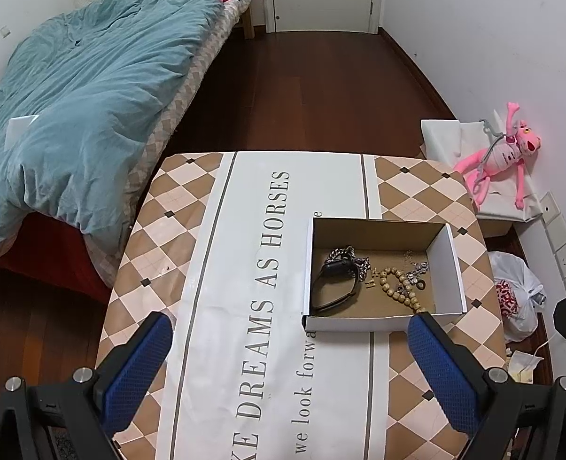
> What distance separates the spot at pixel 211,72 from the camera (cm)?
It's roughly 161.2 cm from the lens.
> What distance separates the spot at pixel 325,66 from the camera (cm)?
It's roughly 159.6 cm from the lens.
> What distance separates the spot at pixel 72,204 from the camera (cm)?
It's roughly 37.0 cm from the lens.
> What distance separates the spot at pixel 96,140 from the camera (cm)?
It's roughly 39.0 cm from the lens.
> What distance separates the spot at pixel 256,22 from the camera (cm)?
It's roughly 191.5 cm from the lens.
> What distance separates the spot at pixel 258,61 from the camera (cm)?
It's roughly 166.1 cm from the lens.
